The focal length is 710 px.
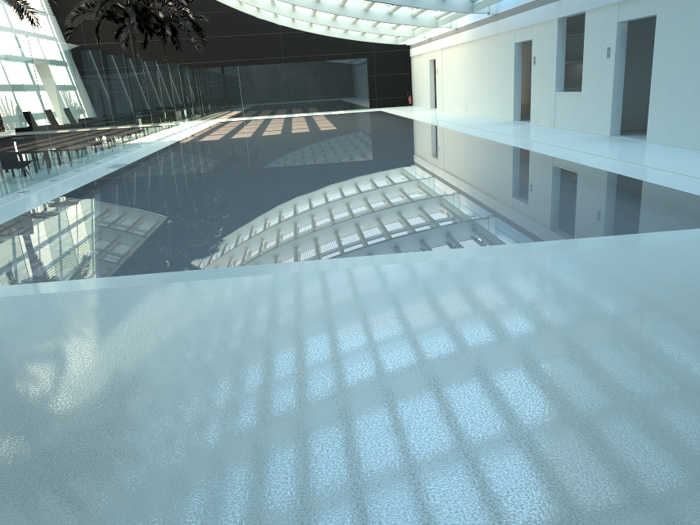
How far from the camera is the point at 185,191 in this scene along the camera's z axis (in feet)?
39.2

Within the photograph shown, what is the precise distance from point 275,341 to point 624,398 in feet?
6.72

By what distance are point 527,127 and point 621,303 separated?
16814mm

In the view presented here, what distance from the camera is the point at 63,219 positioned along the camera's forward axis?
9924 mm

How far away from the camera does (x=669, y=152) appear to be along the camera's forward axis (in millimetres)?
12496

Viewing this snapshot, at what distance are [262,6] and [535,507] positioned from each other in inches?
1408

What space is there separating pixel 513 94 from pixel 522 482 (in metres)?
22.0

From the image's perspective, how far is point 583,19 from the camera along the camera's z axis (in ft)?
67.8

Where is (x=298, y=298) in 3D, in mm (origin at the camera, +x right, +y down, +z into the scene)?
(-374, 266, 5183)

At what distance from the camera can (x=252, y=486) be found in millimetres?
2654

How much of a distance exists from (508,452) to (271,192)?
8796mm

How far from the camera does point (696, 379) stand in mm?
3334

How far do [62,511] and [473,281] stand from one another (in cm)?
347

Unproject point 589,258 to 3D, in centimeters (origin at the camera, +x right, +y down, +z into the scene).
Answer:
(193, -3, 577)

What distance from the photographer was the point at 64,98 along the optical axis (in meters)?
16.8

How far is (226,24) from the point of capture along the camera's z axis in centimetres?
4190

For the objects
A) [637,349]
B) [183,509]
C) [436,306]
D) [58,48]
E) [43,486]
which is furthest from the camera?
[58,48]

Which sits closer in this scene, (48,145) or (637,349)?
(637,349)

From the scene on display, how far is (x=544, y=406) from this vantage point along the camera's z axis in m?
3.17

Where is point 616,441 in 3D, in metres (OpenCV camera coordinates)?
(1.08, 0.72, 2.80)

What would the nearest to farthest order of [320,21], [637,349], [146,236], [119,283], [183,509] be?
[183,509] < [637,349] < [119,283] < [146,236] < [320,21]

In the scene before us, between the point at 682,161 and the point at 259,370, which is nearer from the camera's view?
the point at 259,370
